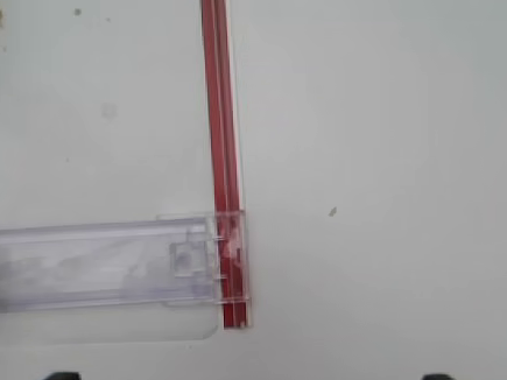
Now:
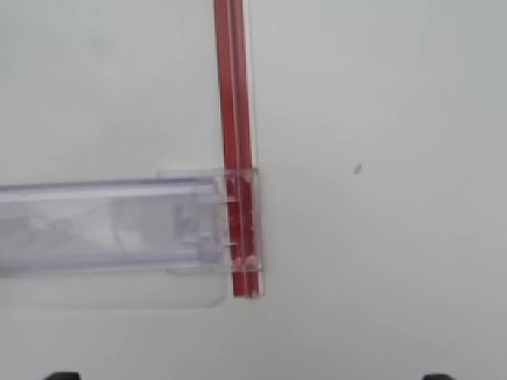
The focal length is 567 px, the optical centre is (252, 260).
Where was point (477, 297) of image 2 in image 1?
[448, 326]
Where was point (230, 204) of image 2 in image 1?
[220, 242]
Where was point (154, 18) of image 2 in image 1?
[154, 84]
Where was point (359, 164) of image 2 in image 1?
[335, 208]
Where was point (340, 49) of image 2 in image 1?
[313, 108]
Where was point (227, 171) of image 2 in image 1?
[218, 214]
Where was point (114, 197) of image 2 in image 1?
[117, 237]
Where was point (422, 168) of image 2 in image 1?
[389, 208]
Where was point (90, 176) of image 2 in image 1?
[96, 219]
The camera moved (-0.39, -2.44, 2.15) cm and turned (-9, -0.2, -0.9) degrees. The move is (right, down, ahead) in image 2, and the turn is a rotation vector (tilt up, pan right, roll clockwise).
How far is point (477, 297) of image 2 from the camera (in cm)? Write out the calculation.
In image 1: (448, 326)
Lens distortion: small
Without the rotation = (448, 326) rotated by (9, 0.2, 0.9) degrees = (449, 240)
Disparity in y = 240 − 297 = -57 px
Pixels from centre = 240 − 260 = -20 px
Depth = (focal length × move down − pixels from centre × move ahead) ÷ disparity = (567 × (-2.44) − (-20) × 2.15) ÷ (-57) = (-1383.48 − (-43)) ÷ (-57) = -1340.48 ÷ (-57) = 23.5 cm
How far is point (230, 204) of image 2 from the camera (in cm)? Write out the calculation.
In image 1: (220, 242)
Lens distortion: small
Without the rotation = (220, 242) rotated by (9, 0.2, 0.9) degrees = (222, 151)
Disparity in y = 151 − 204 = -53 px
Pixels from centre = 151 − 260 = -109 px
Depth = (focal length × move down − pixels from centre × move ahead) ÷ disparity = (567 × (-2.44) − (-109) × 2.15) ÷ (-53) = (-1383.48 − (-234.35)) ÷ (-53) = -1149.13 ÷ (-53) = 21.7 cm
